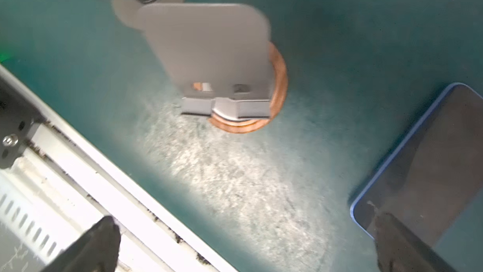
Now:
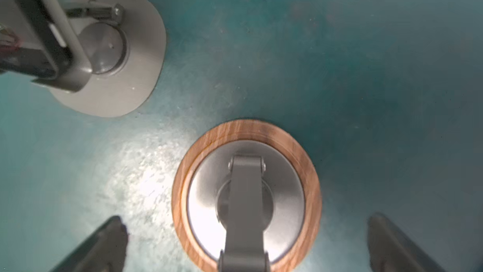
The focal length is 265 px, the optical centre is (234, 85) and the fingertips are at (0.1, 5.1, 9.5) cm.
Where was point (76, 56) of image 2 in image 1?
out of view
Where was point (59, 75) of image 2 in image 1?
out of view
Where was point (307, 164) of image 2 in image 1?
[278, 58]
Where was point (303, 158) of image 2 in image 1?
[275, 54]
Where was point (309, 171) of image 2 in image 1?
[279, 62]
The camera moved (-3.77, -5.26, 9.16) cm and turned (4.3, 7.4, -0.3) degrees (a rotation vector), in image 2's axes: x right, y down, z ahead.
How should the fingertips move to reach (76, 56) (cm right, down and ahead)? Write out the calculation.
Match in image 1: out of view, so can't triangulate
Depth by eye: about 11.6 cm
Right of the camera = (x - centre x) * depth / focal length = (76 - 234) * 11.6 / 265 = -6.9 cm
Down from the camera = (y - centre y) * depth / focal length = (56 - 85) * 11.6 / 265 = -1.3 cm
Offset = (right, down, depth) - fingertips = (-6.9, -1.3, 11.6) - (0.1, 5.1, 9.5) = (-7.0, -6.4, 2.1) cm
Between the fingers? no
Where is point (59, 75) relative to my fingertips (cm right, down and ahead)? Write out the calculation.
Match in image 1: out of view, so can't triangulate
Depth by eye: about 11.9 cm
Right of the camera = (x - centre x) * depth / focal length = (59 - 234) * 11.9 / 265 = -7.9 cm
Down from the camera = (y - centre y) * depth / focal length = (75 - 85) * 11.9 / 265 = -0.4 cm
Offset = (right, down, depth) - fingertips = (-7.9, -0.4, 11.9) - (0.1, 5.1, 9.5) = (-8.0, -5.5, 2.4) cm
Between the fingers? no
